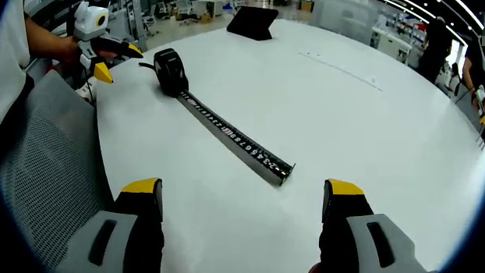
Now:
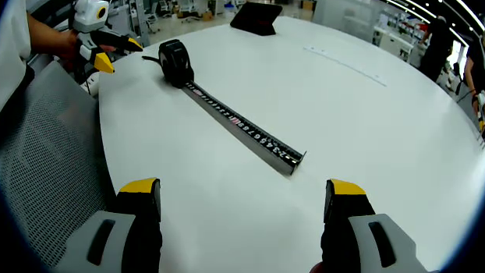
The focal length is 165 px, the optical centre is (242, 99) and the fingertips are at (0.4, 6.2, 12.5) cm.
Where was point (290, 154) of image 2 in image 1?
[280, 166]
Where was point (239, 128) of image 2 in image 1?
[231, 139]
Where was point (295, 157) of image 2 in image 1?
[285, 168]
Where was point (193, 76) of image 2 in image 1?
[188, 85]
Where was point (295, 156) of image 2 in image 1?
[284, 168]
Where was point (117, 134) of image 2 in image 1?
[115, 142]
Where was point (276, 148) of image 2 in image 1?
[266, 160]
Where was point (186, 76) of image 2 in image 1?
[181, 86]
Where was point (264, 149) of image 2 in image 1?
[255, 160]
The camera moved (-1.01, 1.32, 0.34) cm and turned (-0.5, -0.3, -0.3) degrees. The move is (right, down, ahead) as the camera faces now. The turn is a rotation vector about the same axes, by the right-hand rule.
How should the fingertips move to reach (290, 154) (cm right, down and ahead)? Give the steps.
In image 1: (280, 166)
Lens distortion: small
With the camera's turn undone = (280, 166) rotated by (0.5, 0.3, 0.3) degrees = (280, 165)
Disparity in y = 165 - 154 = 11 px
Pixels from centre = 165 - 99 = 66 px
Depth = (focal length * move down - pixels from centre * move ahead) / disparity = (165 * 1.32 - 66 * 0.34) / 11 = (217.8 - 22.44) / 11 = 195.36 / 11 = 17.8 cm
Right of the camera: about 5.5 cm
Down from the camera: about 6.4 cm
Offset = (right, down, depth) - fingertips = (5.5, 6.4, 17.8) - (0.4, 6.2, 12.5) = (5.1, 0.2, 5.3) cm
Between the fingers? no
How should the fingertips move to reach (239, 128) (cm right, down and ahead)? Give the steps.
In image 1: (231, 139)
Lens distortion: small
With the camera's turn undone = (231, 139) rotated by (0.5, 0.3, 0.3) degrees = (232, 137)
Disparity in y = 137 - 128 = 9 px, too small to triangulate
Depth by eye: about 21.0 cm
Right of the camera = (x - centre x) * depth / focal length = (239 - 242) * 21.0 / 165 = -0.4 cm
Down from the camera = (y - centre y) * depth / focal length = (128 - 99) * 21.0 / 165 = 3.7 cm
Offset = (right, down, depth) - fingertips = (-0.4, 3.7, 21.0) - (0.4, 6.2, 12.5) = (-0.8, -2.5, 8.5) cm
Between the fingers? no
